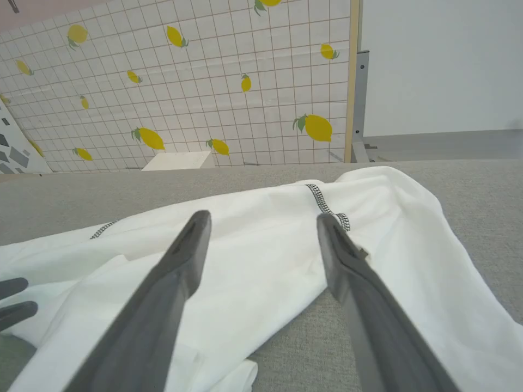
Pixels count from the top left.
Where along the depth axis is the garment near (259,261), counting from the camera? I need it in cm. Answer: The range from the camera to the garment near (259,261) is 21.7 centimetres.
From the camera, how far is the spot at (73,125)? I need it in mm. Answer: The camera is separated from the spot at (73,125) by 999 millimetres.
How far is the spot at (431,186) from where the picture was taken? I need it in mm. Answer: The distance from the camera to the spot at (431,186) is 291 millimetres.
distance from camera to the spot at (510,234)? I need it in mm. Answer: Seen from the camera, the spot at (510,234) lies at a depth of 221 millimetres.
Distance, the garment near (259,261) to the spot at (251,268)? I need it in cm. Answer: The distance from the garment near (259,261) to the spot at (251,268) is 0.9 centimetres.
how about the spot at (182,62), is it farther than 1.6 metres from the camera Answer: No
